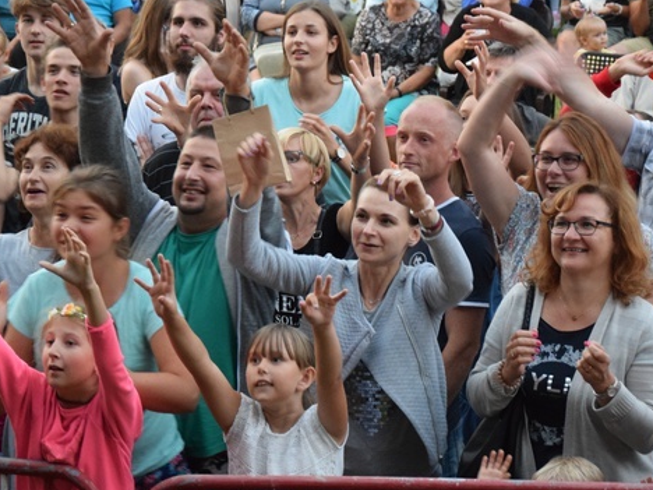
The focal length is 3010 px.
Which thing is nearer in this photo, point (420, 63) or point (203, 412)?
point (203, 412)

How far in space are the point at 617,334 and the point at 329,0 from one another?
43.5ft

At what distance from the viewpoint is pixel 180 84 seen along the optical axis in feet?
45.0

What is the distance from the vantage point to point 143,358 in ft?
31.2

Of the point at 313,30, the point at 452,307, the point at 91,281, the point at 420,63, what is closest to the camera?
the point at 91,281

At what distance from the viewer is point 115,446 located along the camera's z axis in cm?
891

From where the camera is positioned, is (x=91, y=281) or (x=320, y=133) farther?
(x=320, y=133)

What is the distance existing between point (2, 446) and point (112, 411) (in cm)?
122

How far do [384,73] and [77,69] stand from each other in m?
6.58

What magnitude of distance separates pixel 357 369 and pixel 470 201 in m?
2.74

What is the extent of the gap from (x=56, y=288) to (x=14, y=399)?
2.13 feet

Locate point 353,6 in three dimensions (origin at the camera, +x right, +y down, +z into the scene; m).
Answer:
(0.20, -1.79, 22.63)

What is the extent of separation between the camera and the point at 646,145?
1125 centimetres

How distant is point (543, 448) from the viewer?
9.30 metres

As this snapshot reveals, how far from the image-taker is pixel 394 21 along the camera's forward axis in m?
19.1

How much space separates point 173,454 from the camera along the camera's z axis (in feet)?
31.2

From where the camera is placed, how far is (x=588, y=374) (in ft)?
28.2

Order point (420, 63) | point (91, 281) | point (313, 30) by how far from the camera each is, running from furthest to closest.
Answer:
point (420, 63) > point (313, 30) > point (91, 281)

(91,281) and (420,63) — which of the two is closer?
(91,281)

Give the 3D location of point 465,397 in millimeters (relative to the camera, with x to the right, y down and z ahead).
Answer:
(488, 535, 10580)

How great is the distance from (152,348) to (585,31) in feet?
30.9

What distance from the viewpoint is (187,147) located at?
402 inches

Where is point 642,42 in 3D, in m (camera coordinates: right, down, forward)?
(2.17, -1.39, 20.68)
